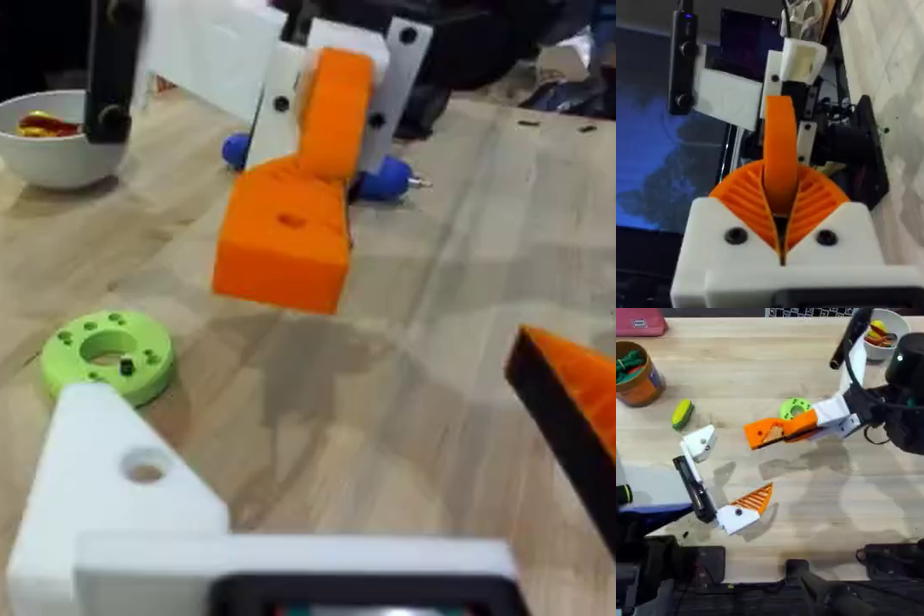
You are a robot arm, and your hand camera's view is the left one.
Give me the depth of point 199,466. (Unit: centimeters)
35.6
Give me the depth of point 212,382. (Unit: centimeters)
41.6
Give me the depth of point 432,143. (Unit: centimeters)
80.1
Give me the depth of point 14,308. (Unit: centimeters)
46.2
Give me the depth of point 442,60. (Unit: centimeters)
35.9
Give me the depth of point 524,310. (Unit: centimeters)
51.5
